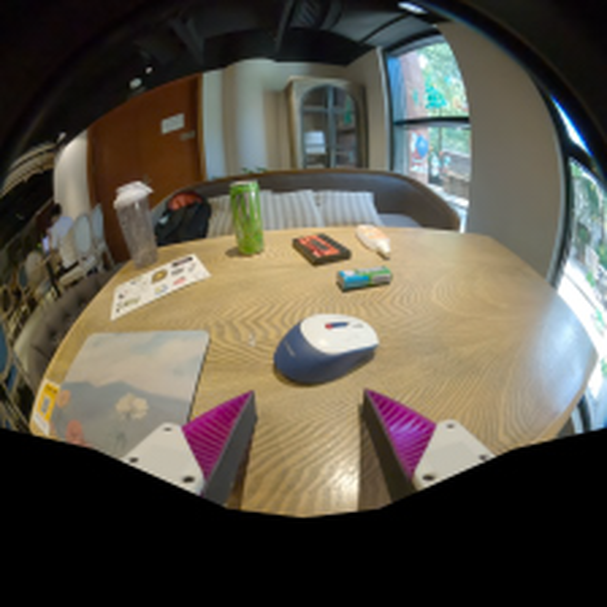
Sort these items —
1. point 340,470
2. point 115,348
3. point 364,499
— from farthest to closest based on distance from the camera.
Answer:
point 115,348 > point 340,470 > point 364,499

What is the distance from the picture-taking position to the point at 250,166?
237.7 cm

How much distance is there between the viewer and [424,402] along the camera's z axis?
19.0 cm

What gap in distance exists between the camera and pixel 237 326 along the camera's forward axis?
0.972ft

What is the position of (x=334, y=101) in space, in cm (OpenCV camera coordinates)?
(33.8, -221.4, 186.2)

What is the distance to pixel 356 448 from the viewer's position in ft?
0.534

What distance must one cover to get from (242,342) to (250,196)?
11.33 inches

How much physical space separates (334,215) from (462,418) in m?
1.170

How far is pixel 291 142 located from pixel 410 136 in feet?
4.297

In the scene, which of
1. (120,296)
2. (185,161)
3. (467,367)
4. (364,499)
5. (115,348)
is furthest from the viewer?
(185,161)

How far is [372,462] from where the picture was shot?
0.151 m

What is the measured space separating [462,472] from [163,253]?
693 millimetres

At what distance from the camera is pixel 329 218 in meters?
1.188

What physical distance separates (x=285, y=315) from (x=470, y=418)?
25.4 centimetres

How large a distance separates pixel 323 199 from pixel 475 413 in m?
1.328

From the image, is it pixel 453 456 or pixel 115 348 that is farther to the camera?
pixel 115 348

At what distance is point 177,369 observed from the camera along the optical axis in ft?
0.766

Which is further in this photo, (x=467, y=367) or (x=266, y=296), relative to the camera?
(x=266, y=296)

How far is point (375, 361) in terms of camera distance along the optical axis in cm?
23.9

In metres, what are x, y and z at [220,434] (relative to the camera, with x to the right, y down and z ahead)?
(-0.040, 0.064, 0.097)

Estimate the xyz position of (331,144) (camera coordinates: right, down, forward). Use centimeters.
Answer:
(30.2, -170.1, 212.9)

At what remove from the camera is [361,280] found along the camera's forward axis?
1.139 ft

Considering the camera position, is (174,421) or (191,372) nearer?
(174,421)
